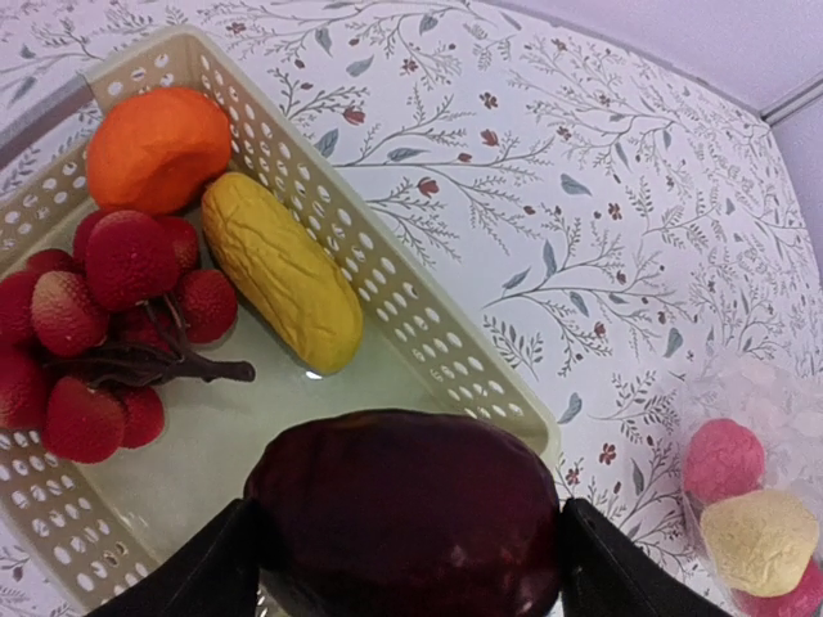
Question: How far must the jaws travel forward to reach the level of the round red fruit at x=133, y=269? Roughly is fine. Tell me briefly.
Answer: Something like 7 cm.

Question: Please state the horizontal and vertical adjustment that aligns the gripper's axis with the round red fruit at x=133, y=269. Roughly is fine. Tell me briefly.
Answer: 10 cm left and 4 cm up.

Question: How far off is the long yellow fruit at x=264, y=251 from the fingertips in each gripper direction? Roughly is fine. Reply in plain English.
Answer: 7 cm left, 2 cm up and 13 cm forward in the gripper frame.

